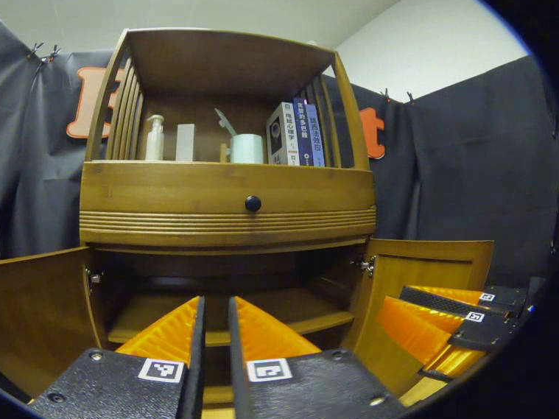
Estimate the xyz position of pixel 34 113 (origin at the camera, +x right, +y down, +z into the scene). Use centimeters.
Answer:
(-71.4, -32.5, 35.3)

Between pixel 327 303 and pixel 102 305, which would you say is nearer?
pixel 102 305

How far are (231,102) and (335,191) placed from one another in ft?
1.55

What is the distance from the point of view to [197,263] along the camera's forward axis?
644 mm

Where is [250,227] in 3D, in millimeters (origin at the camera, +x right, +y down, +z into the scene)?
(-40, 29, 324)

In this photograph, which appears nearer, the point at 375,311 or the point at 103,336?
the point at 103,336

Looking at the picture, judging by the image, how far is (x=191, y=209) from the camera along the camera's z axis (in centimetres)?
29.6

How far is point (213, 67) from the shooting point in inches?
18.84

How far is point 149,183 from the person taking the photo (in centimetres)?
27.6

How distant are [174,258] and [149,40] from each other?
2.182 feet

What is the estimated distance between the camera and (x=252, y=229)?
0.33m

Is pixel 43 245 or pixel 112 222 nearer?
pixel 112 222

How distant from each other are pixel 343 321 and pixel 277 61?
2.273 ft

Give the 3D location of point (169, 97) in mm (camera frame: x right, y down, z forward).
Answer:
(-309, -377, 564)

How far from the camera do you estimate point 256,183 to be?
329 mm

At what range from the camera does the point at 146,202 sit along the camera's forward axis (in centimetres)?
27.4

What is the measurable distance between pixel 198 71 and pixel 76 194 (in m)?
0.51

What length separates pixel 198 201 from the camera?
0.30 meters

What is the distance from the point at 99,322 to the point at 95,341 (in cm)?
4.6

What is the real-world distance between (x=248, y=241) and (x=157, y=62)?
0.53 m

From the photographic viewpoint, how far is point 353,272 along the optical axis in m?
0.47
